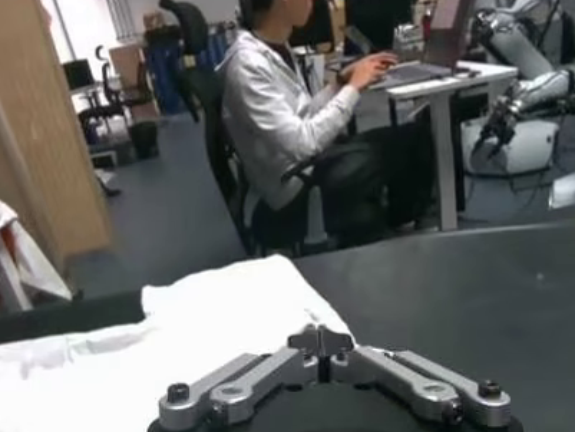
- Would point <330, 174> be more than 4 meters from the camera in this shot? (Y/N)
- N
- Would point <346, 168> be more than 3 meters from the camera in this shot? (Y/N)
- N
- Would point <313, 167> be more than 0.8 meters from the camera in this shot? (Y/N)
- Y
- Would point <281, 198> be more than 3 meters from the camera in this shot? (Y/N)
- N
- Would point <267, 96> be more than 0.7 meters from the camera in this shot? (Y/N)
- Y
